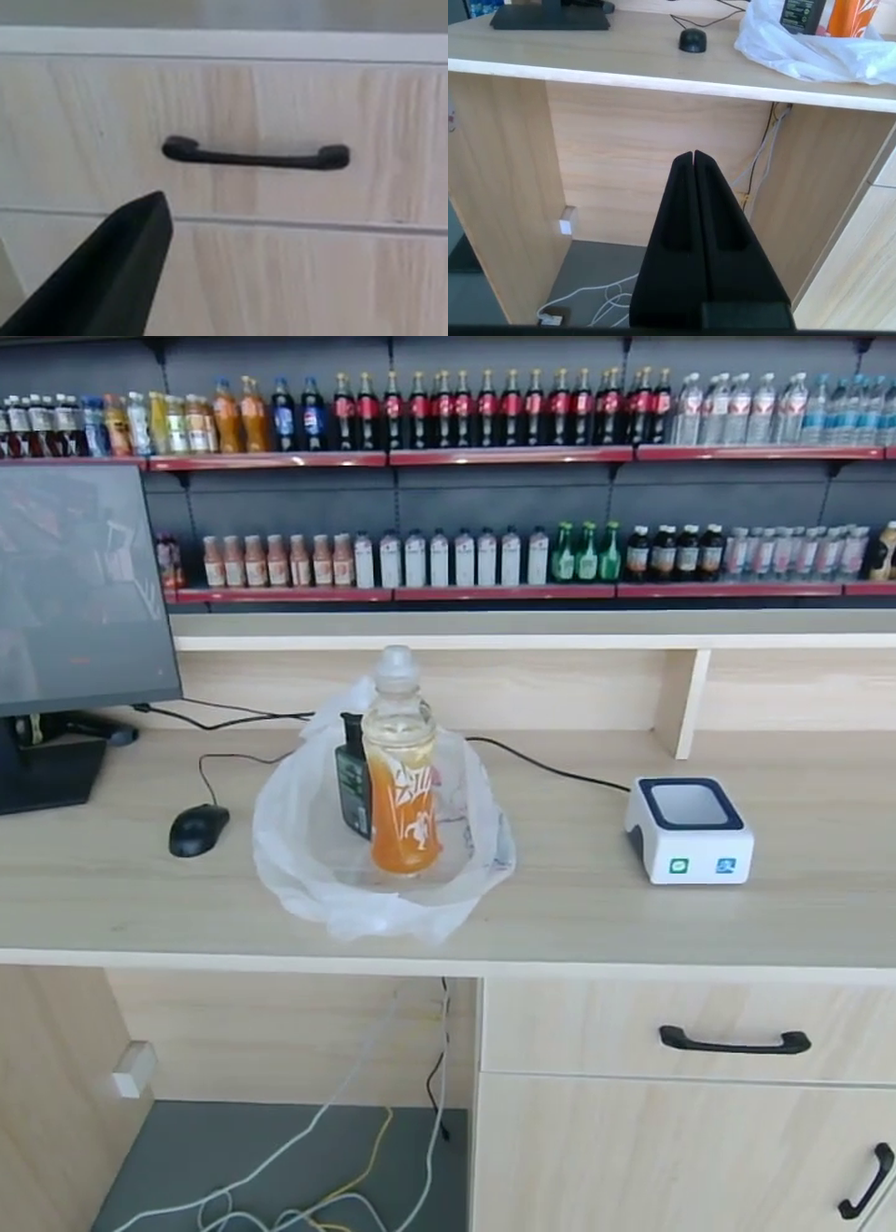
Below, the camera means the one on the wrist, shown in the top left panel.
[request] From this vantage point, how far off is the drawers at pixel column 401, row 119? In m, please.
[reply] 0.436 metres.
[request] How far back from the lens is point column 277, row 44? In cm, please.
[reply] 43.4 centimetres.
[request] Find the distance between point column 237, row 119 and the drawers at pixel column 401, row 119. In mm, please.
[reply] 116 millimetres.
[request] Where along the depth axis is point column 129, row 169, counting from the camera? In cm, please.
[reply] 51.8 centimetres.
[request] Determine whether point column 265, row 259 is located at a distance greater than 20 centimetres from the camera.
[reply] Yes.
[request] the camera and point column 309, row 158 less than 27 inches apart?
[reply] Yes.
